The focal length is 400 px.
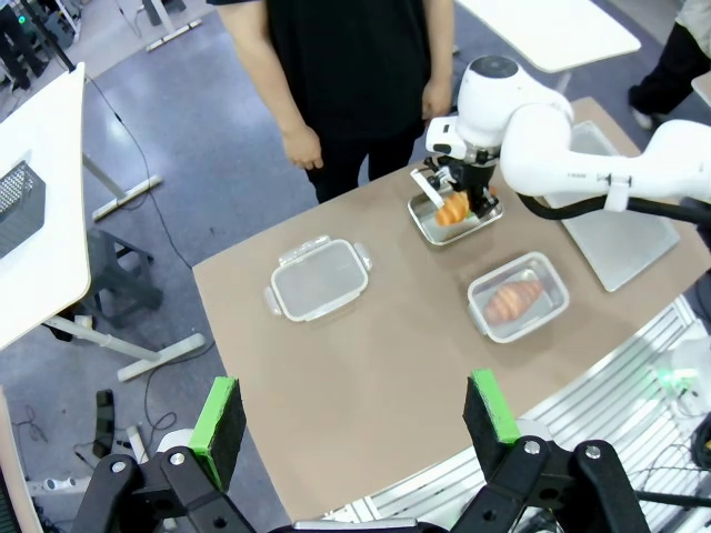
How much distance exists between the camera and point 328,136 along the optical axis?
91.6 cm

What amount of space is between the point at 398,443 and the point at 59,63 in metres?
4.602

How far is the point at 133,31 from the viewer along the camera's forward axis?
2847 mm

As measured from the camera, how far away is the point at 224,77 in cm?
237.4

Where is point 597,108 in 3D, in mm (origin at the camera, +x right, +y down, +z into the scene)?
(708, -481, 963)

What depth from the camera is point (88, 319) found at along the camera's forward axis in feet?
5.762

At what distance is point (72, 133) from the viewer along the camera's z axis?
1.116 meters

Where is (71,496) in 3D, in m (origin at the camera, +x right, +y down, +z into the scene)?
(-1.491, 1.180, 1.494)

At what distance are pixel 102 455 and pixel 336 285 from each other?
1.617 metres

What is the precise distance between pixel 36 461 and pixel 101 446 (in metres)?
0.599

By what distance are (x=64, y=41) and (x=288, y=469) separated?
476.9 centimetres

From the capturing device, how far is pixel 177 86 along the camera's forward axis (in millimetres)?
2398

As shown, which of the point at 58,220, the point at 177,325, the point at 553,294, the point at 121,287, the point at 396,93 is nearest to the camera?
the point at 553,294

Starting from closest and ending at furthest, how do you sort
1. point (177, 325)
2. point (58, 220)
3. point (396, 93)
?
point (396, 93) → point (58, 220) → point (177, 325)

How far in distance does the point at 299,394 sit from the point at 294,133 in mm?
537

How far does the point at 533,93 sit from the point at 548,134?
0.249ft

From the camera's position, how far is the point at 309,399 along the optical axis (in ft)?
2.466

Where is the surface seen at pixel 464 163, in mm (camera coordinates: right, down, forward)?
(181, -179, 631)

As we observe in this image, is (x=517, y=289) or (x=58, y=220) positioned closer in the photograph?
(x=517, y=289)

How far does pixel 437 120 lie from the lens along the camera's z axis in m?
0.657

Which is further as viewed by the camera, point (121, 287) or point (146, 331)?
point (146, 331)

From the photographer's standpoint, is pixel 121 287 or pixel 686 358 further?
pixel 121 287

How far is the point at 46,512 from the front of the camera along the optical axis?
1.449 metres
